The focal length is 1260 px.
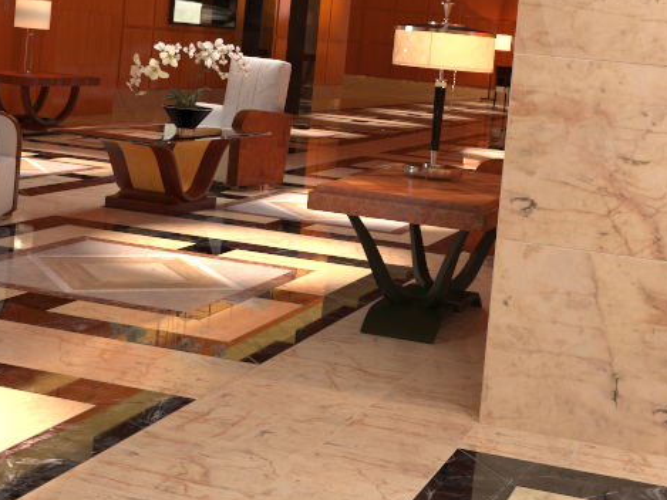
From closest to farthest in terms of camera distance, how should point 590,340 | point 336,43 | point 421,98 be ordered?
point 590,340
point 336,43
point 421,98

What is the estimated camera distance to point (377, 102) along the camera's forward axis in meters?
23.0

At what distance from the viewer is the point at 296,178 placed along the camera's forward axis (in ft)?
33.9

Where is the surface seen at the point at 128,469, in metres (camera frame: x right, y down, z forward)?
(-0.54, 0.58, 3.50)

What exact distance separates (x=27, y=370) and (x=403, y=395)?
4.13 feet

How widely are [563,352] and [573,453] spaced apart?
1.02 feet

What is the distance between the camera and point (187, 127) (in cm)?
811

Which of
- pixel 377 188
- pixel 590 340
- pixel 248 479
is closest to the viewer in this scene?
pixel 248 479

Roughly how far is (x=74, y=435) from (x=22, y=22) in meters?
9.20

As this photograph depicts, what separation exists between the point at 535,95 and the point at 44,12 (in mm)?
9195

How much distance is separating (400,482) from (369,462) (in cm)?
17

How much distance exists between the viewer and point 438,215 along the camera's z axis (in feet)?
15.9

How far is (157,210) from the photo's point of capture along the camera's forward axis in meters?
7.86

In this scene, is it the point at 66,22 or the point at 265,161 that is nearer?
the point at 265,161

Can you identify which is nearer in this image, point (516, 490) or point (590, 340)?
point (516, 490)

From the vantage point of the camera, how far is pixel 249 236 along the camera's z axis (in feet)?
24.1

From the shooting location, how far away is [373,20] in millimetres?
29582

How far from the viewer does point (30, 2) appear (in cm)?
1217

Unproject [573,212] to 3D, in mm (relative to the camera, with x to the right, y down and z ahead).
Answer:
(756, -117, 3947)

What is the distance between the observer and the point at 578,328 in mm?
3989

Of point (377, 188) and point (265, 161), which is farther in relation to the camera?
point (265, 161)

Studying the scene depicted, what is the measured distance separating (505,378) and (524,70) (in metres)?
0.99

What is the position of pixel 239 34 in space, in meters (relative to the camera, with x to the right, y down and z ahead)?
(-1.41, -3.21, 18.67)
